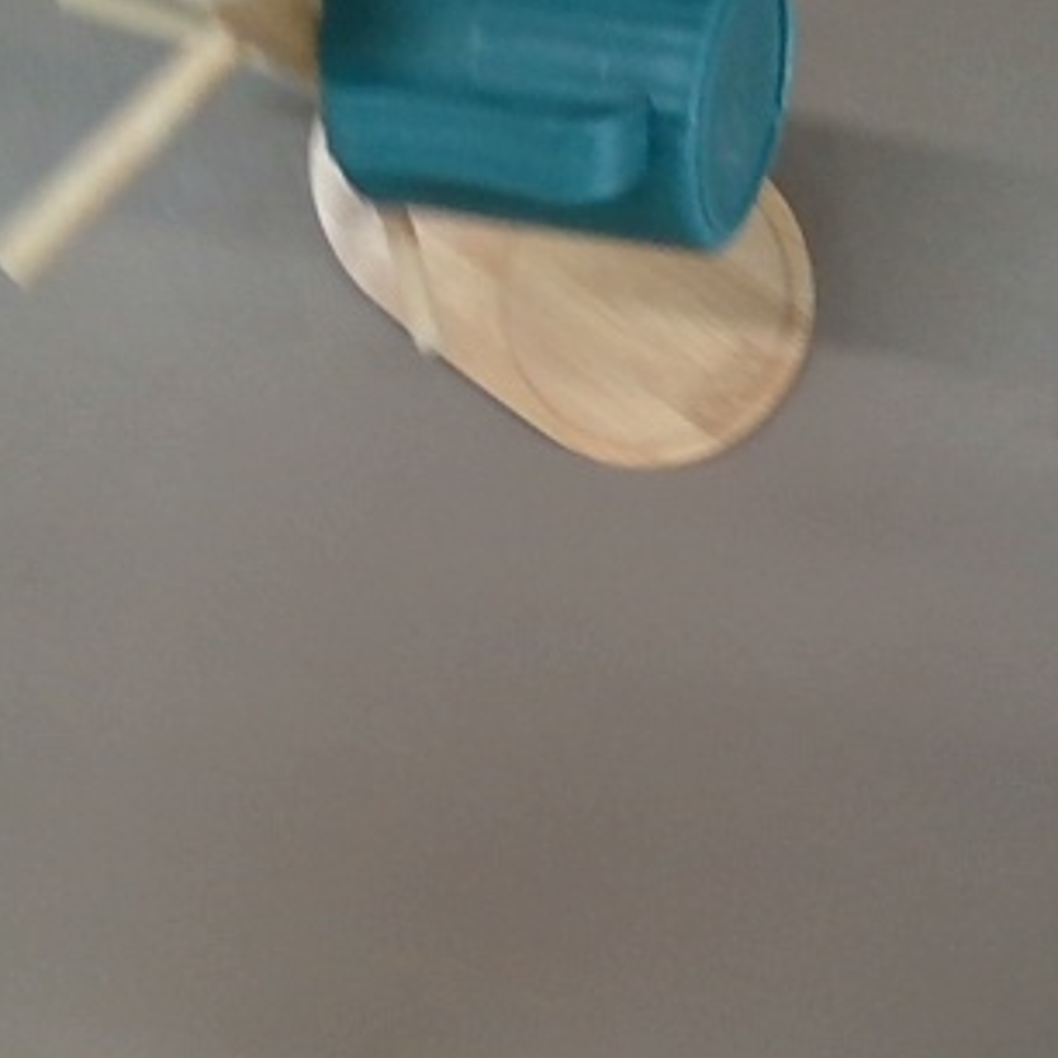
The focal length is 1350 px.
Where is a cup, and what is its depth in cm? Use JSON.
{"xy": [568, 67], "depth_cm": 29.9}
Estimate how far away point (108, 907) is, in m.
0.629
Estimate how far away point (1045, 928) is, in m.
0.632
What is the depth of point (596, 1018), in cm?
64.3
